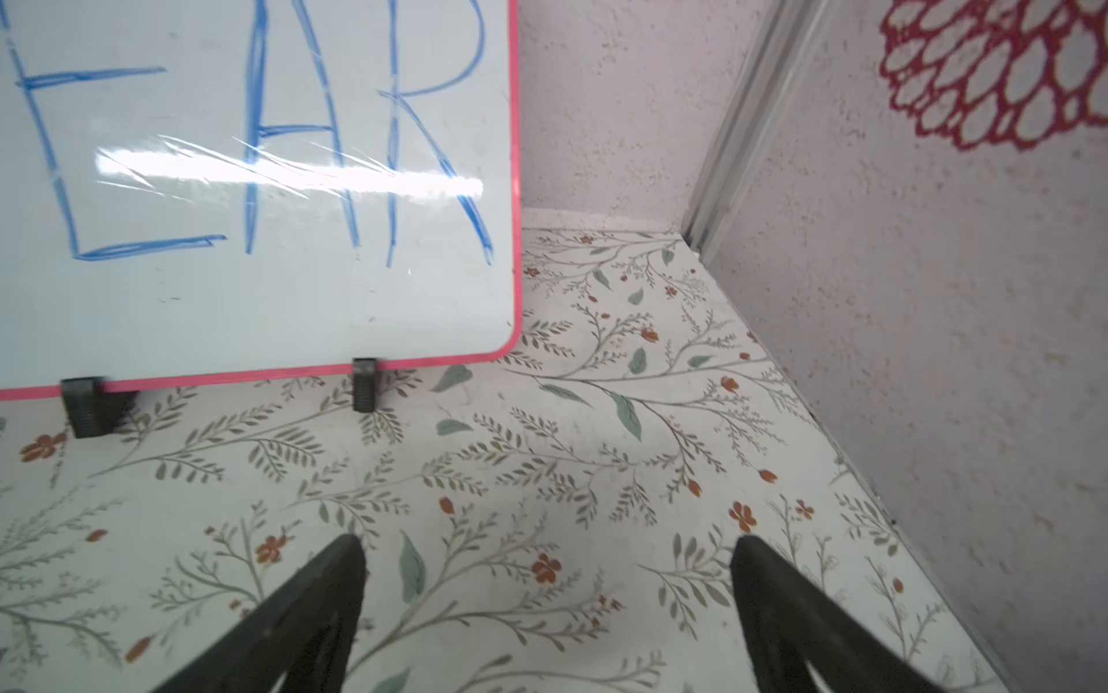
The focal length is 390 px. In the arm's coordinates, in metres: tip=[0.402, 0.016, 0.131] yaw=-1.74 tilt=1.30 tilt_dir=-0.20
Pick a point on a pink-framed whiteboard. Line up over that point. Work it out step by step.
Pink-framed whiteboard: at (128, 383)
Where the gripper would land: (523, 673)
Gap right in the picture ≈ -0.228 m
Gap up in the picture ≈ 0.108 m
Picture right, in the arm's axes = (cos(yaw), sin(yaw)) = (cos(-1.74), sin(-1.74)) = (-0.168, -0.986)
Picture up, in the arm's axes = (-sin(yaw), cos(yaw)) = (0.986, -0.168)
Move = gap right × picture right + gap up × picture up = -0.228 × (-0.168, -0.986) + 0.108 × (0.986, -0.168) = (0.145, 0.207) m
Goal = tip + move = (0.402, 0.016) + (0.145, 0.207) = (0.547, 0.223) m
Distance to move = √(0.145² + 0.207²) = 0.253 m
Lined up already (within 0.02 m)? 0.253 ≥ 0.02, so no
